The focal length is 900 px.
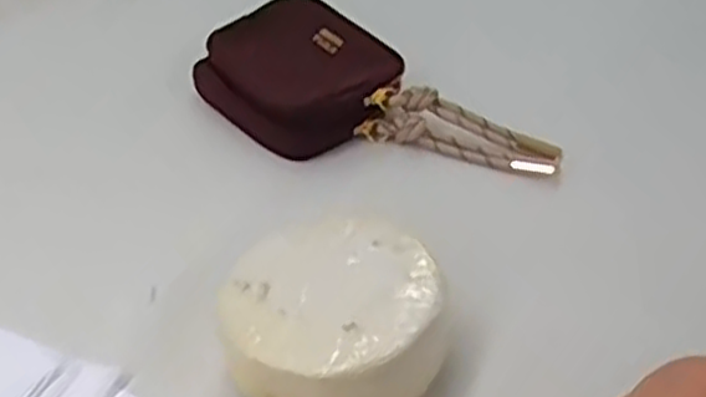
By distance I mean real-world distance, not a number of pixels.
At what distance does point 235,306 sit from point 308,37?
224mm

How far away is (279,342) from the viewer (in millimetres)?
364

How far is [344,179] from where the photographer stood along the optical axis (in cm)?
51.1

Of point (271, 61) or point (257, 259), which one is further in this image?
point (271, 61)

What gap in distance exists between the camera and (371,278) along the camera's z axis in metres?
0.384

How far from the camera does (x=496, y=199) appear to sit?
0.495 metres

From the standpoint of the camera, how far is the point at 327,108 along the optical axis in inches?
19.47

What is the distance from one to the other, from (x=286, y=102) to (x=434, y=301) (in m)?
0.179

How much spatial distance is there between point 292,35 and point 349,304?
9.14 inches

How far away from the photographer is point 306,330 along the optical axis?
36.7 cm

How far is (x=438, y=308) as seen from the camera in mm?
369

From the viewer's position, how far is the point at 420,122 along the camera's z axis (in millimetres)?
515

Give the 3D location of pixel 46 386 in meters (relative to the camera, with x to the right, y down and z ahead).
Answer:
(-0.133, 0.081, 0.388)

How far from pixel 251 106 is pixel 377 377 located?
0.734ft

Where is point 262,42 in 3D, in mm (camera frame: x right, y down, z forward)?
(-54, -94, 545)

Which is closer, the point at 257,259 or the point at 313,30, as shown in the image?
the point at 257,259

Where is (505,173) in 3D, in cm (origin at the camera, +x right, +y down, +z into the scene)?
(8.4, -1.4, 50.0)

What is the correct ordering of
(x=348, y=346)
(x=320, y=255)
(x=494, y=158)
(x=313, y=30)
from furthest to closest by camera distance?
(x=313, y=30)
(x=494, y=158)
(x=320, y=255)
(x=348, y=346)

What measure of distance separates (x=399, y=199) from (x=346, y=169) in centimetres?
3.5

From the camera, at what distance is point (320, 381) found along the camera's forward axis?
34.8cm

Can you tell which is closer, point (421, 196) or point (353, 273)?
point (353, 273)

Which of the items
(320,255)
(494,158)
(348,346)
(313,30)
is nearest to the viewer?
(348,346)

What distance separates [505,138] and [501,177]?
23 mm
